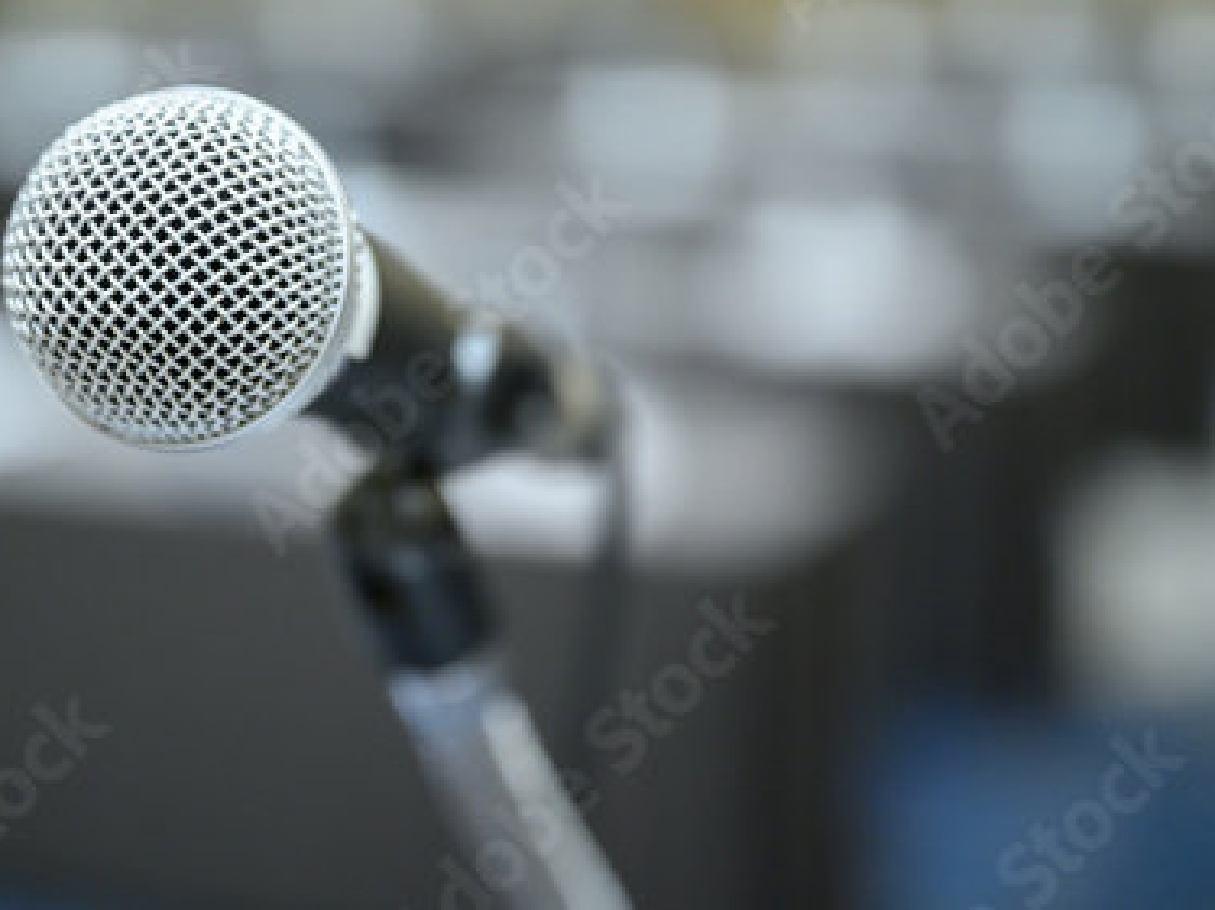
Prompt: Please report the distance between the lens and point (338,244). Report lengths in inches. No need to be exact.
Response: Point (338,244) sits about 16 inches away.

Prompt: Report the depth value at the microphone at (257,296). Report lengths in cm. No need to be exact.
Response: Somewhere near 39 centimetres.

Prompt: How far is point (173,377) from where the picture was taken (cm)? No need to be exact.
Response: The depth is 39 centimetres.

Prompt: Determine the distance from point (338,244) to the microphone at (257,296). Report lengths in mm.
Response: My estimate is 16 millimetres.

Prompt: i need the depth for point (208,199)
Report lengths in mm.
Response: I'd say 392 millimetres.

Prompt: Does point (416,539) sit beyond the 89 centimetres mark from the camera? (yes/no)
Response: no

